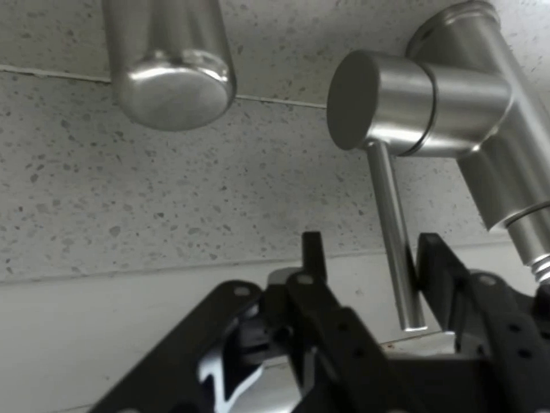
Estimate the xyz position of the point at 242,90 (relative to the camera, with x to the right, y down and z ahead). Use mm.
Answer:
(-19, -67, 243)

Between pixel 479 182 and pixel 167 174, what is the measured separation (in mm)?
152

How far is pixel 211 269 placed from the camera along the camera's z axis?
19.4 centimetres

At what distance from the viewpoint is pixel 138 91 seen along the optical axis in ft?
0.45

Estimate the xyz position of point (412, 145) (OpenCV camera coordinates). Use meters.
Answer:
(0.063, -0.027, 0.189)

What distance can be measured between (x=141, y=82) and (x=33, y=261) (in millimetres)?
85

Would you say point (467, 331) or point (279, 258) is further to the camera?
point (279, 258)

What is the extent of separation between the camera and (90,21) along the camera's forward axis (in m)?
0.19

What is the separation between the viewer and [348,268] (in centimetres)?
22.6

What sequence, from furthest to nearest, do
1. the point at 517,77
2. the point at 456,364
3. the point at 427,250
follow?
the point at 517,77 → the point at 427,250 → the point at 456,364

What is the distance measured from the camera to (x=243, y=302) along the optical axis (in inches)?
4.39

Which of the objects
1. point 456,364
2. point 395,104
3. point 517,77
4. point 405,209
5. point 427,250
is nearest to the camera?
point 456,364

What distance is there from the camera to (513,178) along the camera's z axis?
0.19m

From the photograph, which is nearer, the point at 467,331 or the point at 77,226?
the point at 467,331

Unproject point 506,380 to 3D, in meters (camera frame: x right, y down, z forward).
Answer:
(0.042, 0.032, 0.075)

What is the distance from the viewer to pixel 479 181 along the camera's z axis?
0.664 ft

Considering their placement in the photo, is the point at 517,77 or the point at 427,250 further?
the point at 517,77

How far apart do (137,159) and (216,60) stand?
83mm

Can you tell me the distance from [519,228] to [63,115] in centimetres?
21.6

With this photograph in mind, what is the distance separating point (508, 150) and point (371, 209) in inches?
3.17

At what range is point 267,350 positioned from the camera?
0.395 feet

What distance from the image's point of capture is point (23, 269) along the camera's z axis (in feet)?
0.53

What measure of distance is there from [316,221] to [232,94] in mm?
99
